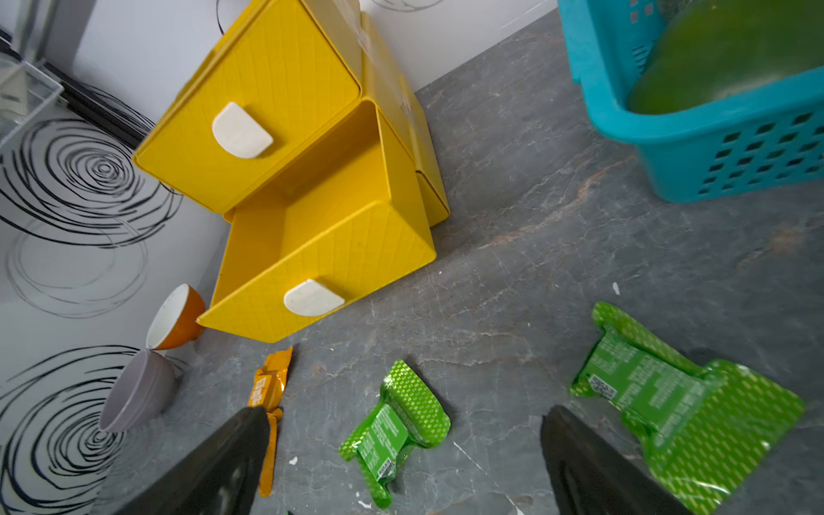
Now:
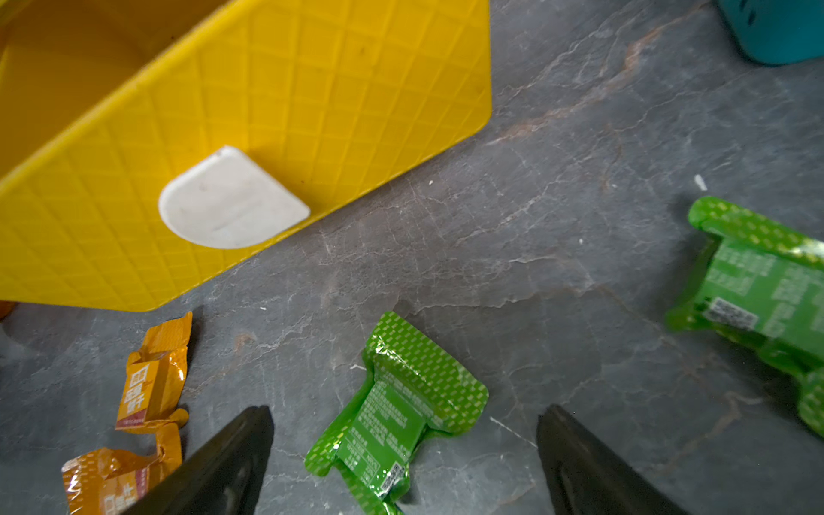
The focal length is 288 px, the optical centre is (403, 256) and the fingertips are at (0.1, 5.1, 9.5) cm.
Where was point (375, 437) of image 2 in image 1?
[379, 440]
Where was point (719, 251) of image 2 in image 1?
[601, 342]
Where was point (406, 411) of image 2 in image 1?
[398, 426]
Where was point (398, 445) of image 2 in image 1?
[391, 447]
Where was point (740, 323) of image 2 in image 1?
[605, 394]
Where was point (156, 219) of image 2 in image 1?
[282, 302]
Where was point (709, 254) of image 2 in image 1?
[596, 343]
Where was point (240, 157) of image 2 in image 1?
[314, 282]
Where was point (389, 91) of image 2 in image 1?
[374, 253]
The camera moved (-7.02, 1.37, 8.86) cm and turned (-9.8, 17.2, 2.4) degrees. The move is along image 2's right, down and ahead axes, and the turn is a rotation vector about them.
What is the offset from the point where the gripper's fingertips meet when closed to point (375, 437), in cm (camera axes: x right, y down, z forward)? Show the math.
Same point in image 1: (379, 440)
Lens distortion: small
Without the rotation = (379, 440) rotated by (9.8, -17.2, -2.4) degrees = (300, 389)
Parallax in x = 300 - 375 = -75 px
Pixels from centre = 300 - 403 = -103 px
Depth = (focal length * move right - pixels from centre * move ahead) / parallax = (288 * (-7.02) - (-103) * 8.86) / (-75) = (-2021.76 - (-912.58)) / (-75) = -1109.18 / (-75) = 14.8 cm
Right of the camera ~ -1.5 cm
Down from the camera ~ 8.7 cm
Offset = (right, down, depth) - fingertips = (-1.5, 8.7, 14.8) - (0.1, 5.1, 9.5) = (-1.6, 3.6, 5.3) cm
Would closing now pinch that exact spot? no
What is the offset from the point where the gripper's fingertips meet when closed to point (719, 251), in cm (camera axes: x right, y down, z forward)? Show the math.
Same point in image 1: (601, 342)
Lens distortion: small
Without the rotation = (601, 342) rotated by (9.8, -17.2, -2.4) degrees = (491, 277)
Parallax in x = 491 - 719 = -228 px
Pixels from centre = 491 - 403 = 88 px
Depth = (focal length * move right - pixels from centre * move ahead) / parallax = (288 * (-7.02) - 88 * 8.86) / (-228) = (-2021.76 - 779.68) / (-228) = -2801.44 / (-228) = 12.3 cm
Right of the camera = (x - centre x) * depth / focal length = (719 - 403) * 12.3 / 288 = 13.5 cm
Down from the camera = (y - centre y) * depth / focal length = (251 - 256) * 12.3 / 288 = -0.2 cm
Offset = (right, down, depth) - fingertips = (13.5, -0.2, 12.3) - (0.1, 5.1, 9.5) = (13.4, -5.3, 2.8) cm
Would closing now pinch that exact spot? no
